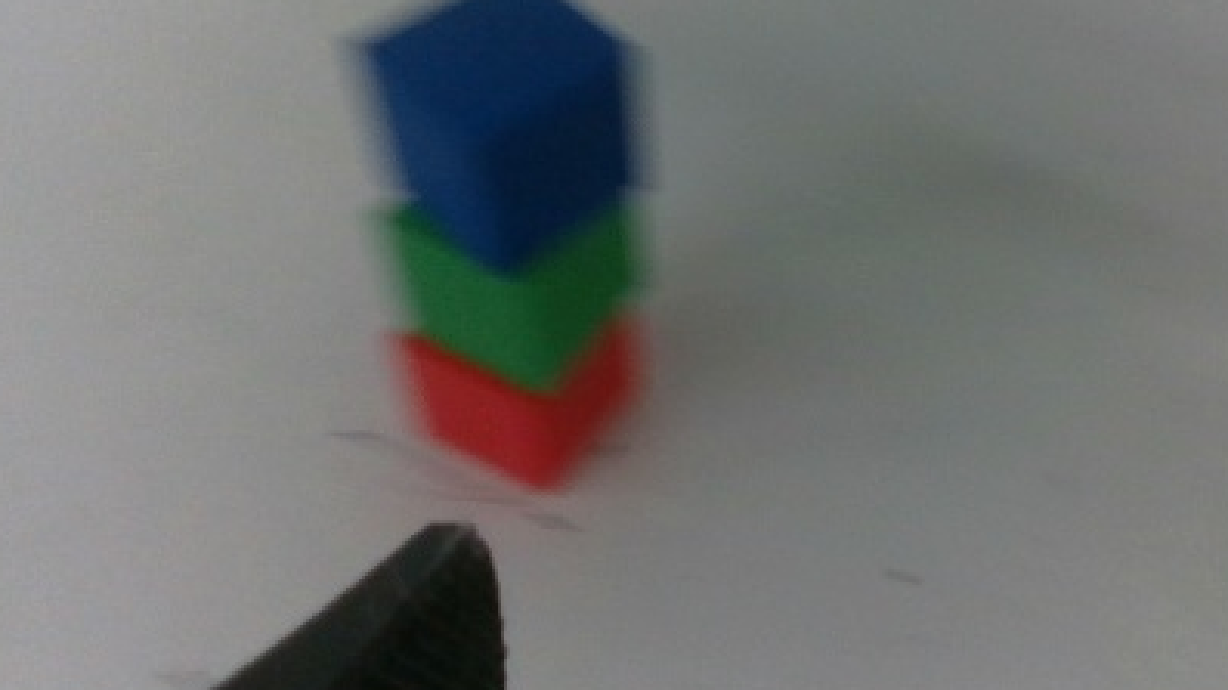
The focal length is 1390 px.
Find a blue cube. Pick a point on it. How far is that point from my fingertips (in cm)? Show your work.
Where the fingertips would meet: at (891, 632), depth ≈ 11.9 cm
Blue cube: at (499, 72), depth ≈ 34.0 cm
Ahead = object depth - fingertip depth = 34.0 - 11.9 = 22.1 cm
Right of the fingertips ≈ -8.2 cm
Down from the fingertips ≈ -7.6 cm
Straight-line distance = √(ahead² + right² + down²) = √(22.1² + (-8.2)² + (-7.6)²) = 24.8 cm
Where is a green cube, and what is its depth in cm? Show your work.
Position in the image: (521, 320)
Edge pixels: (406, 297), (626, 297)
Apparent size = 626 - 406 = 220 px
Real size ≈ 6.1 cm
Depth = focal length × real size / apparent size = 1390 × 6.1 / 220 = 38.5 cm
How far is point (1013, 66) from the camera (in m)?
0.579
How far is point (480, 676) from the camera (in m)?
0.111
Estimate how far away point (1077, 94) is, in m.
0.567
